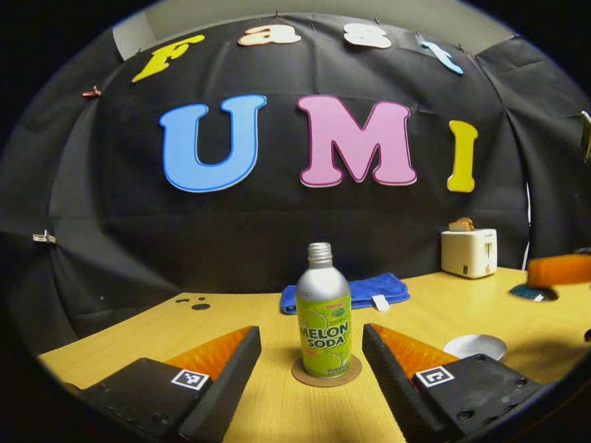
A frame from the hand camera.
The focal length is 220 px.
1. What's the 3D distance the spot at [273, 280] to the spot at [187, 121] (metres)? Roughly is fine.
Close to 0.59 metres.
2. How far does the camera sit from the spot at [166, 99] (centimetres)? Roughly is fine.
It's 52 centimetres away.
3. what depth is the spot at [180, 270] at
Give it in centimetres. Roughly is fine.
It's about 57 centimetres away.
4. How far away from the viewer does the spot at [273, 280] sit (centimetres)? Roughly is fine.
It's about 58 centimetres away.
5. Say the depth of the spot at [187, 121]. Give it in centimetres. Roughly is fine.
I'd estimate 52 centimetres.
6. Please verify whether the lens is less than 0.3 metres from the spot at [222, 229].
no
